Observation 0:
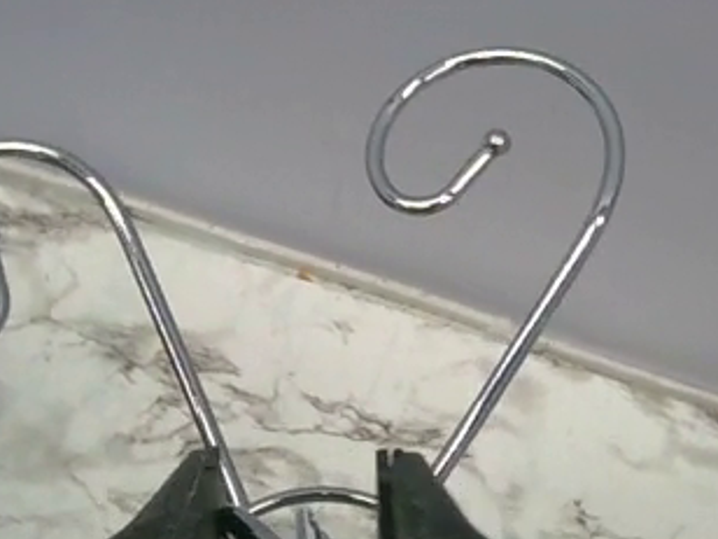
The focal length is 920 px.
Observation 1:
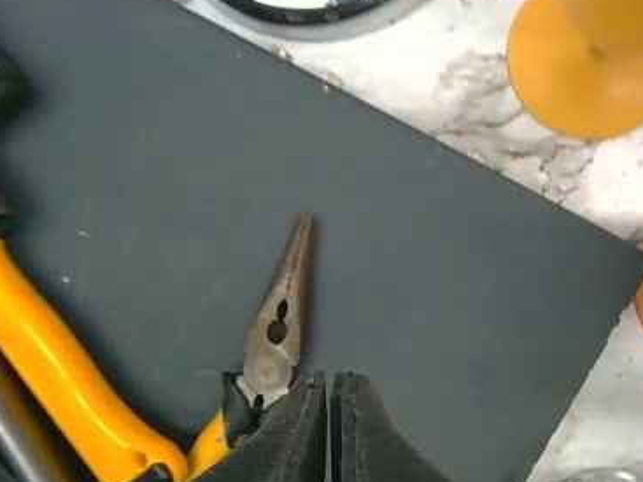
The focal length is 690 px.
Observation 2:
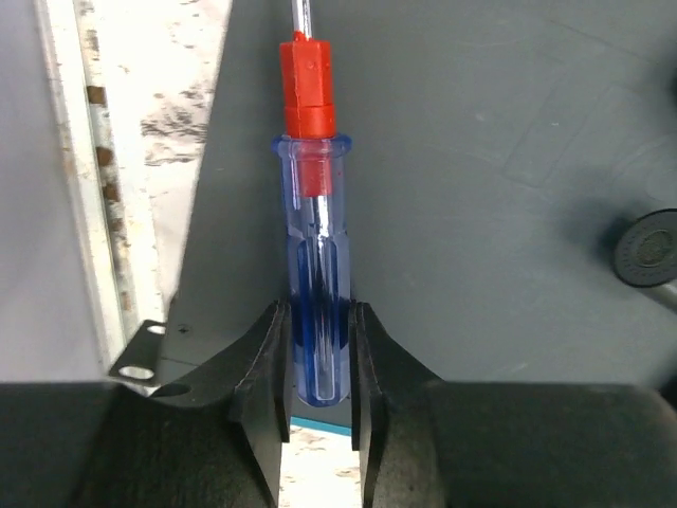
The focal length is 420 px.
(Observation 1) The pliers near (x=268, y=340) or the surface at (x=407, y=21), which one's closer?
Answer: The pliers near (x=268, y=340) is closest.
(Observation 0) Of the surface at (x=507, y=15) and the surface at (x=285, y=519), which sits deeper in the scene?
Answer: the surface at (x=285, y=519)
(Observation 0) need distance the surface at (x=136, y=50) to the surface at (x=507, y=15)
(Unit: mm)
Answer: My estimate is 209mm.
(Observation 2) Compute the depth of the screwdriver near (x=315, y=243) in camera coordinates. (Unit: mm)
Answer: About 128mm from the camera.
